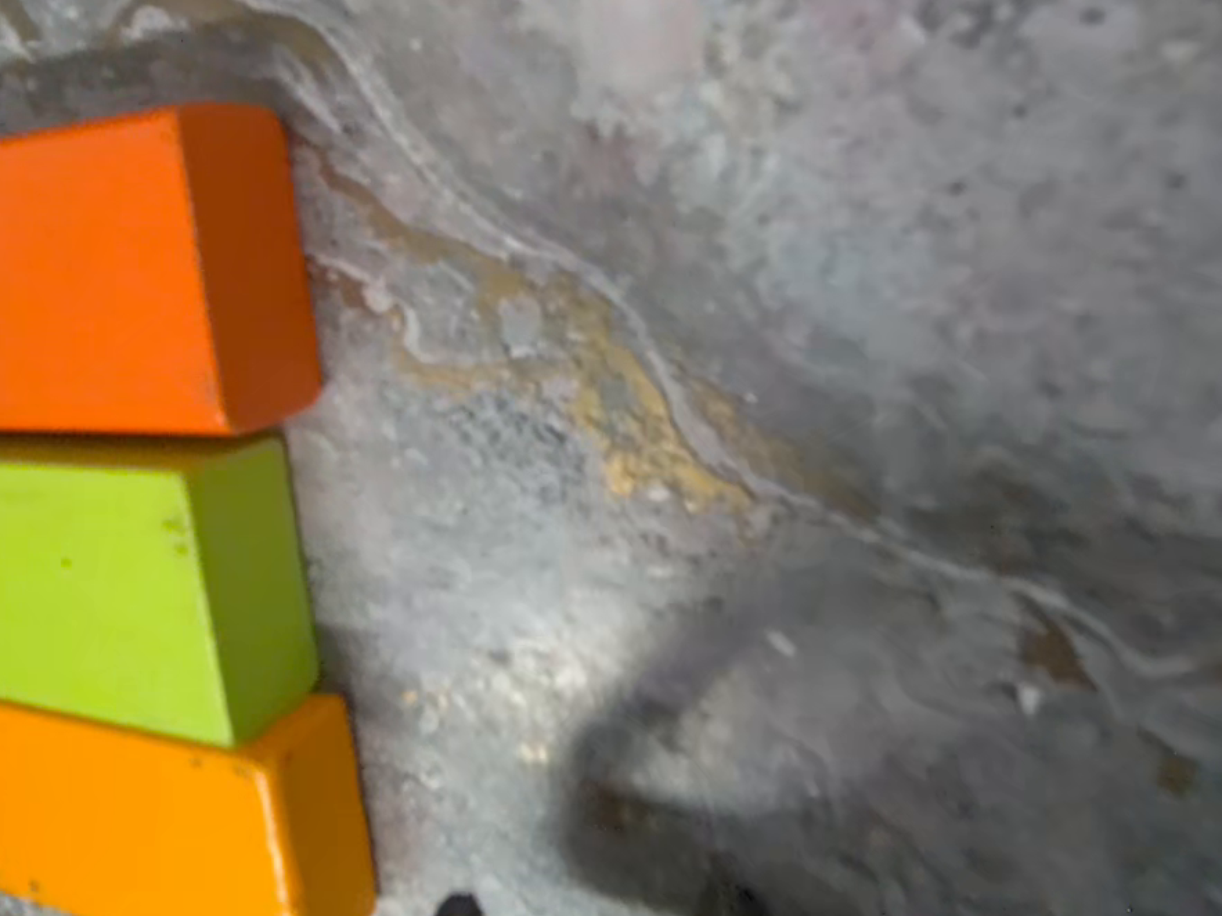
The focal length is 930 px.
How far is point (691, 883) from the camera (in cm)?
10.0
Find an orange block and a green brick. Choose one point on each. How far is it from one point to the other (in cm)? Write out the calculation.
Orange block: pixel (61, 278), depth ≈ 9.2 cm
Green brick: pixel (89, 579), depth ≈ 10.1 cm
Gap across the image ≈ 2.9 cm
Depth gap = 10.1 - 9.2 = 0.9 cm
Distance = sqrt(gap across the image^2 + depth gap^2) = sqrt(2.9^2 + 0.9^2) = 3.0 cm
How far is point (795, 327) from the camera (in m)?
0.08
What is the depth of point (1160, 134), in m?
0.07
